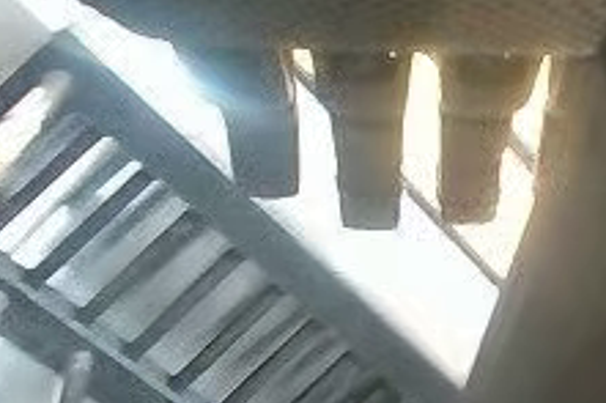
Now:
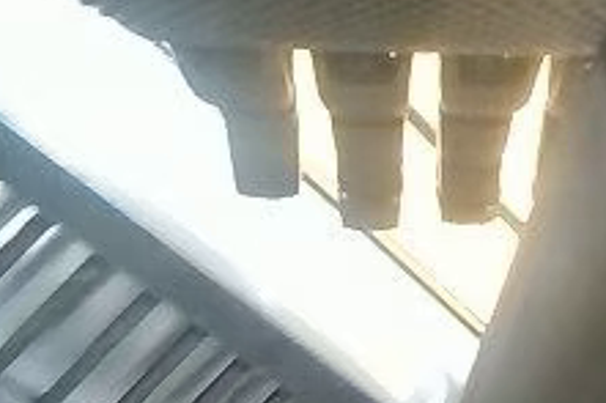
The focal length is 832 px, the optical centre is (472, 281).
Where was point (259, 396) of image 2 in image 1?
[328, 357]
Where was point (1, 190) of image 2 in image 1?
[109, 145]
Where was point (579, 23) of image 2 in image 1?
on the gripper
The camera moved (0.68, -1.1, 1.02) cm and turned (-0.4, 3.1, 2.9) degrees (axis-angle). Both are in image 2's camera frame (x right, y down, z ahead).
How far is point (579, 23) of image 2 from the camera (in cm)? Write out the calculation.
Same point in image 1: it moves with the camera, so can't triangulate
Depth ≈ 6.9 cm
